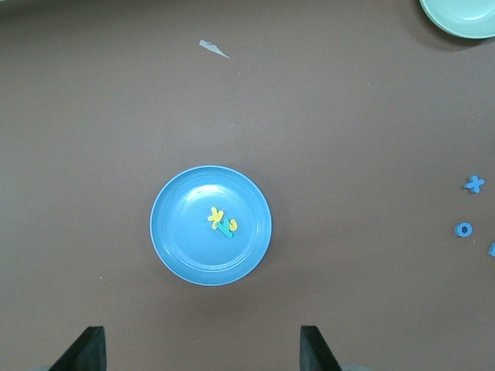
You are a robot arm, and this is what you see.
1. Could you tell me the width of the blue plate at x=211, y=217? [m] Reply in plain English.
Edge to edge, the blue plate at x=211, y=217 spans 0.196 m.
2. the depth at the blue plate at x=211, y=217? [m] Reply in plain English.
By my estimate, the blue plate at x=211, y=217 is 0.554 m from the camera.
3. How far does the small white scrap at x=206, y=44 lie from the point of view of this shot? [m] Reply in plain English.
The estimated depth of the small white scrap at x=206, y=44 from the camera is 0.541 m.
